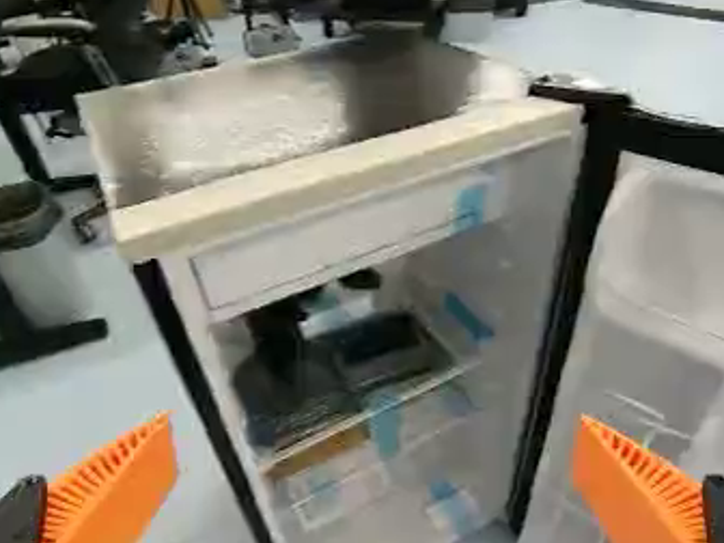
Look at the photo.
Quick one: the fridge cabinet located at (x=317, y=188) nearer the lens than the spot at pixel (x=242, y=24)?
yes
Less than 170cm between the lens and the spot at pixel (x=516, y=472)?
yes
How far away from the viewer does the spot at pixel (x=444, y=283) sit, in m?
0.863m
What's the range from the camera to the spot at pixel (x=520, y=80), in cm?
57.4cm
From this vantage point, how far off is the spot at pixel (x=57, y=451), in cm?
114.1cm
